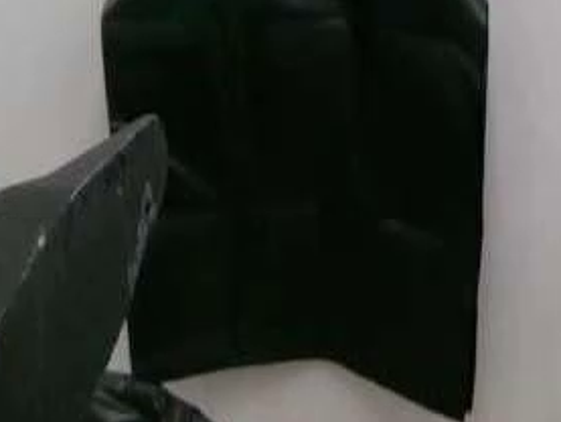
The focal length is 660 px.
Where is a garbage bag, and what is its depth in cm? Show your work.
Pixel: (294, 25)
Endpoints: (103, 40), (486, 52)
Size in pixels = √((486 - 103)² + (52 - 40)²) = 383 px
Real size ≈ 28.7 cm
Distance = focal length × real size / size in pixels = 660 × 28.7 / 383 = 49.5 cm
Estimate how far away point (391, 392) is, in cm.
59.1
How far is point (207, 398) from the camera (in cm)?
61.5
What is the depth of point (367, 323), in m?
0.550
